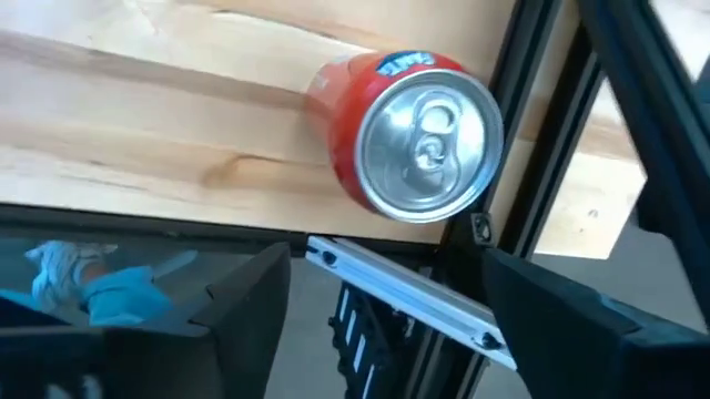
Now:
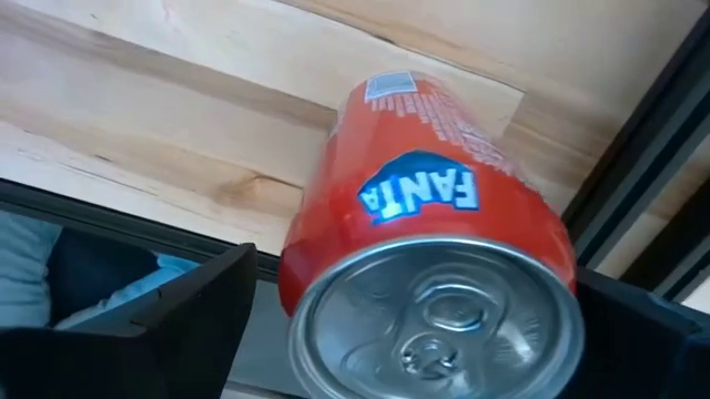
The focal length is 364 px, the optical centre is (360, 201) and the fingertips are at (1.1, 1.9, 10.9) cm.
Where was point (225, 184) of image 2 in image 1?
[211, 169]
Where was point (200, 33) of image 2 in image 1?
[185, 43]
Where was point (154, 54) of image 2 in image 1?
[145, 64]
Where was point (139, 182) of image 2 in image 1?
[131, 180]
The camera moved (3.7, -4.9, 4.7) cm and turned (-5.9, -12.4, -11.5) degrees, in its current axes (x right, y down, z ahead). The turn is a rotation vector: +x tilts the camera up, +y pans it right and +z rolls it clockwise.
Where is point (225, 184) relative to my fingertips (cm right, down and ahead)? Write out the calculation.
In image 1: (211, 169)
Lens distortion: small
Without the rotation = (211, 169) rotated by (5.9, 12.4, 11.5) degrees = (307, 114)
Parallax in x = 307 - 225 = 82 px
Pixels from centre = 307 - 360 = -53 px
Depth = (focal length * move right - pixels from centre * move ahead) / parallax = (364 * 3.7 - (-53) * 4.7) / 82 = (1346.8 - (-249.1)) / 82 = 1595.9 / 82 = 19.5 cm
Right of the camera = (x - centre x) * depth / focal length = (225 - 360) * 19.5 / 364 = -7.2 cm
Down from the camera = (y - centre y) * depth / focal length = (184 - 201) * 19.5 / 364 = -0.9 cm
Offset = (right, down, depth) - fingertips = (-7.2, -0.9, 19.5) - (1.1, 1.9, 10.9) = (-8.3, -2.8, 8.6) cm
Is that point where the fingertips would close? no
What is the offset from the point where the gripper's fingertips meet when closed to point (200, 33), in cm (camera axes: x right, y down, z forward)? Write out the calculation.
In image 1: (185, 43)
Lens distortion: small
Without the rotation = (185, 43) rotated by (5.9, 12.4, 11.5) degrees = (304, -15)
Parallax in x = 304 - 200 = 104 px
Pixels from centre = 304 - 360 = -56 px
Depth = (focal length * move right - pixels from centre * move ahead) / parallax = (364 * 3.7 - (-56) * 4.7) / 104 = (1346.8 - (-263.2)) / 104 = 1610 / 104 = 15.5 cm
Right of the camera = (x - centre x) * depth / focal length = (200 - 360) * 15.5 / 364 = -6.8 cm
Down from the camera = (y - centre y) * depth / focal length = (33 - 201) * 15.5 / 364 = -7.2 cm
Offset = (right, down, depth) - fingertips = (-6.8, -7.2, 15.5) - (1.1, 1.9, 10.9) = (-7.9, -9.1, 4.6) cm
Is that point where the fingertips would close? no
